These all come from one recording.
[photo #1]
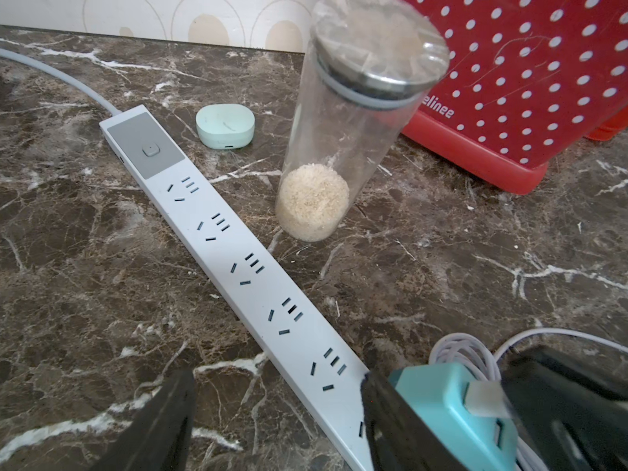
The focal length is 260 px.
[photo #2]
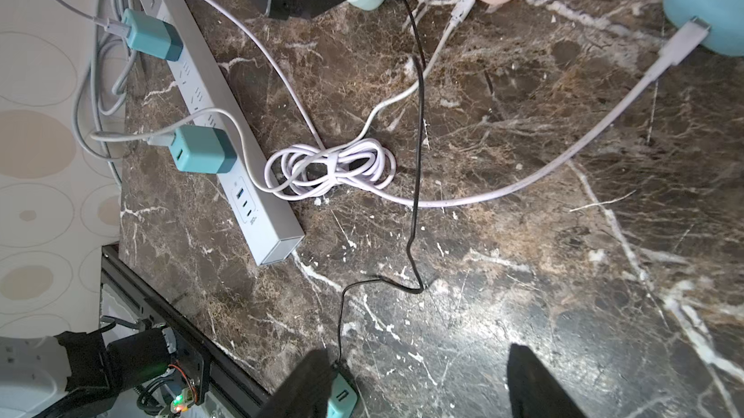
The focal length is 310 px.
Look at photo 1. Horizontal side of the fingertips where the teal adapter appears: right
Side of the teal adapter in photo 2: left.
